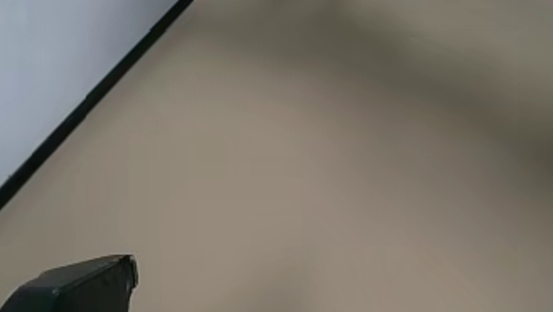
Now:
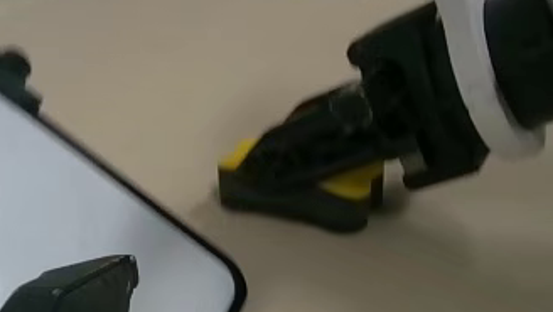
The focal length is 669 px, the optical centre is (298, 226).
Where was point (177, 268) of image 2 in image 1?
out of view
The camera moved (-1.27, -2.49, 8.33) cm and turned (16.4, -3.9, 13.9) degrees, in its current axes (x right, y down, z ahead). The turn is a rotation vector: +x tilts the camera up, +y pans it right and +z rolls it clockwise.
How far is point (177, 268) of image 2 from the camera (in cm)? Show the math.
Same point in image 1: out of view, so can't triangulate
Estimated depth: about 23.5 cm
